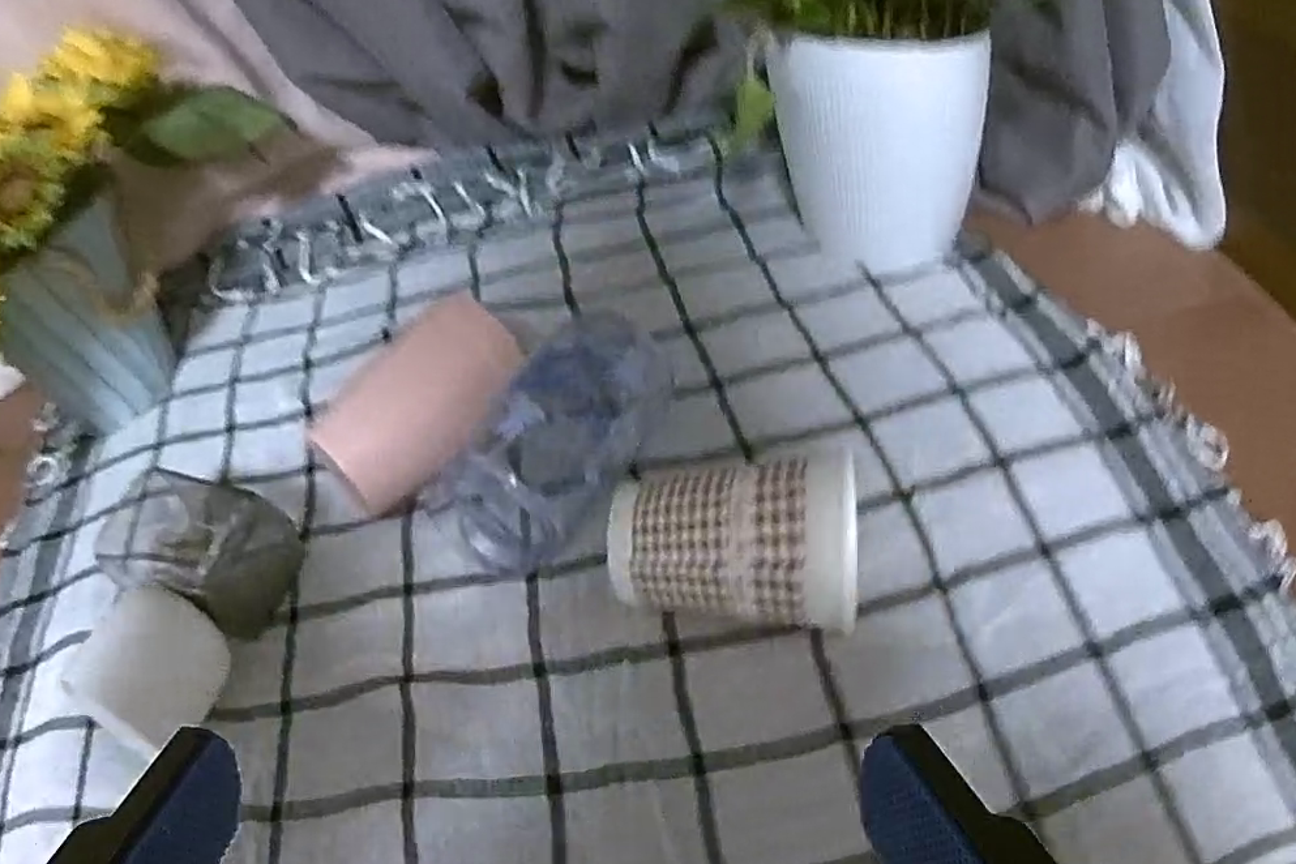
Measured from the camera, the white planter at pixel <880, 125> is 37.8 cm away.
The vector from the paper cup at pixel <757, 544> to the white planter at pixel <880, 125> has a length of 26.5 cm.
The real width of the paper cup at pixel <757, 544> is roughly 5.7 cm.
